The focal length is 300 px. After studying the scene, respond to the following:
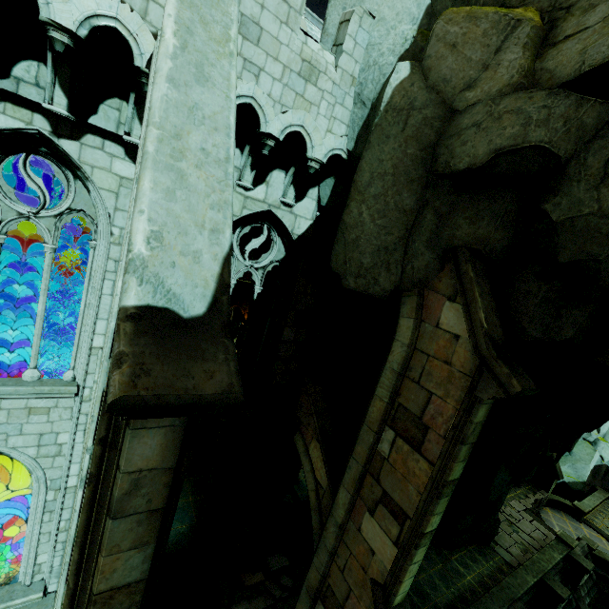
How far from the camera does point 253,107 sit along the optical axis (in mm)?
6262

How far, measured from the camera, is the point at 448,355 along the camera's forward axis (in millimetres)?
6258

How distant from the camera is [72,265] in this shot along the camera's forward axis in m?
13.3

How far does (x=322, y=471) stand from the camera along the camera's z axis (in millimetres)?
8891

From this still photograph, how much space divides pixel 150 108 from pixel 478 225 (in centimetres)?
582

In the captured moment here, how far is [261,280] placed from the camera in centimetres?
893

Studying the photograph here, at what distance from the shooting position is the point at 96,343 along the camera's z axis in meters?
7.17

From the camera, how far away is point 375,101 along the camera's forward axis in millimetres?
6957

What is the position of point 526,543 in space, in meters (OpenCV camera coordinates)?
(12.80, 13.79, 17.55)

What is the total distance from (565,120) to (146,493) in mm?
7478

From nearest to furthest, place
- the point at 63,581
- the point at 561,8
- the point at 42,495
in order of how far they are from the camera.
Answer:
the point at 63,581
the point at 561,8
the point at 42,495

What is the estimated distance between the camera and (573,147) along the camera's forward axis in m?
4.90

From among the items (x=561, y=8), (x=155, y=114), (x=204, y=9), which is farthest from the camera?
(x=561, y=8)

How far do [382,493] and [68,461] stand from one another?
7738mm

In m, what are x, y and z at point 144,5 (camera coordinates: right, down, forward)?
(-2.60, -4.86, 4.95)

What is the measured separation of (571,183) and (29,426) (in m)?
12.1

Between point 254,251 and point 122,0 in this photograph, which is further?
point 254,251

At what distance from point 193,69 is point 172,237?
2156 millimetres

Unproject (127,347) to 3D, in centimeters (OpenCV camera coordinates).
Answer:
(-121, 29, 207)

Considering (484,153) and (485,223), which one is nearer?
(484,153)

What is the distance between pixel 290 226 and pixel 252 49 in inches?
150

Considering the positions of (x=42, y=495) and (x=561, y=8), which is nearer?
(x=561, y=8)

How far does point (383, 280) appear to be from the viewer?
7.32 m
